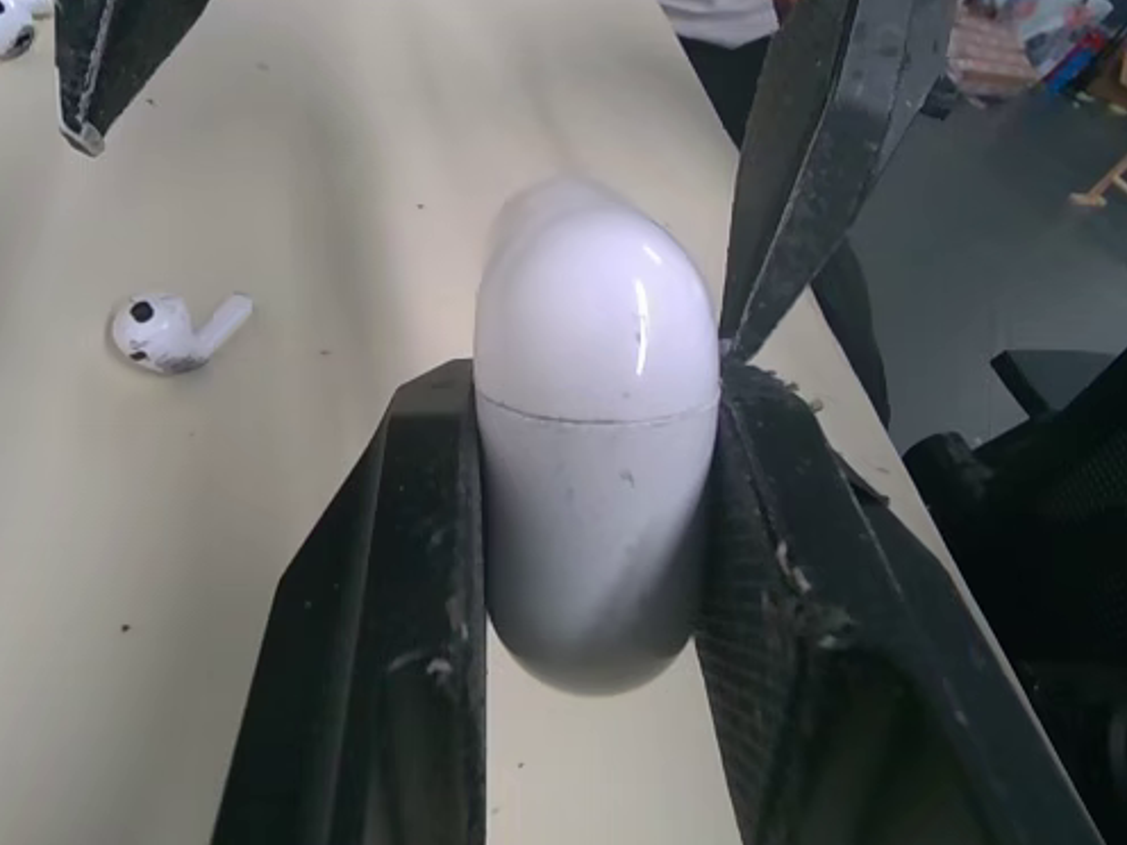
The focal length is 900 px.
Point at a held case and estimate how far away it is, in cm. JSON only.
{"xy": [594, 450], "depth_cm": 6.8}
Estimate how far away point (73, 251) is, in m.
0.195
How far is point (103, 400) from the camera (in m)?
0.171
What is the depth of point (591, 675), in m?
0.073
